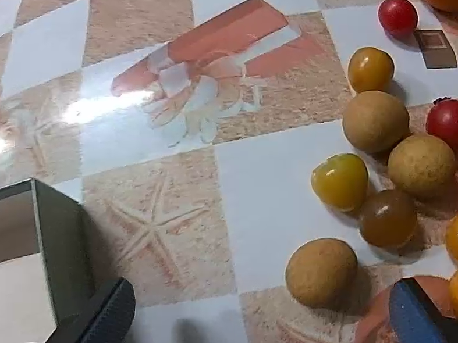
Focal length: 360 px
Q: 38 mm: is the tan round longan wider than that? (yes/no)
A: No
